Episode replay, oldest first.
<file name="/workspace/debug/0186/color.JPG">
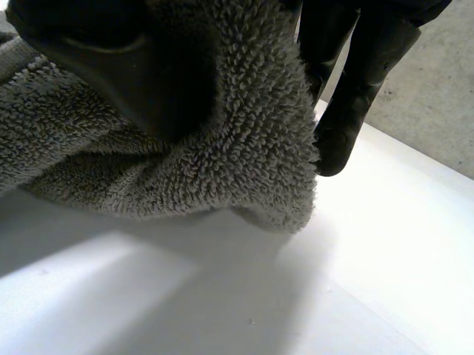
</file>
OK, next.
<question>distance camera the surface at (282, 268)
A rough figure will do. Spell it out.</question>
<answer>One hundred eighty millimetres</answer>
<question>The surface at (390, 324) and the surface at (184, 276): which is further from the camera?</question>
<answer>The surface at (390, 324)</answer>
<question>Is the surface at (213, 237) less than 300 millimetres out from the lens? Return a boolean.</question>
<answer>True</answer>
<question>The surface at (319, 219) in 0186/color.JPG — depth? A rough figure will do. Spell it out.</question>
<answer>Two hundred forty millimetres</answer>
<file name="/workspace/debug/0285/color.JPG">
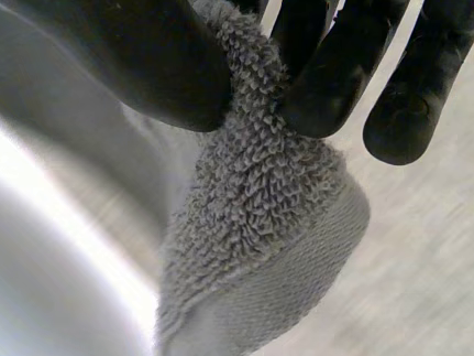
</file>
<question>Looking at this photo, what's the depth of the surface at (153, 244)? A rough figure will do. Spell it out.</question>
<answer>Six hundred seventy millimetres</answer>
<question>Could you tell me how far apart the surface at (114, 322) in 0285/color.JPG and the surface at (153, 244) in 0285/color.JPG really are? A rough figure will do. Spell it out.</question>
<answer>One hundred forty-nine millimetres</answer>
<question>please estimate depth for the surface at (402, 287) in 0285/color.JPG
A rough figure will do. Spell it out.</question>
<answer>Five hundred forty-five millimetres</answer>
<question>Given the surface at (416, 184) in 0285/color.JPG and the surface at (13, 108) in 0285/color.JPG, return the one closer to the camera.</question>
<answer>The surface at (416, 184) in 0285/color.JPG</answer>
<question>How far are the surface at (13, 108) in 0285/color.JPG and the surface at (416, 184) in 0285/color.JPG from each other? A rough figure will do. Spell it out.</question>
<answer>Six hundred eighty-one millimetres</answer>
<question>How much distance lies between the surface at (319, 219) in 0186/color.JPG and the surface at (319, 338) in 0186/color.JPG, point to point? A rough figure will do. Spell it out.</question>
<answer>One hundred six millimetres</answer>
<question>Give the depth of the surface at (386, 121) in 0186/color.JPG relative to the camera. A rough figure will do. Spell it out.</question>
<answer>Six hundred thirty millimetres</answer>
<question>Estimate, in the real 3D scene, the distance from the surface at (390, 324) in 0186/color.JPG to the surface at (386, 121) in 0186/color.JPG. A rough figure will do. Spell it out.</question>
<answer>Five hundred fifty-three millimetres</answer>
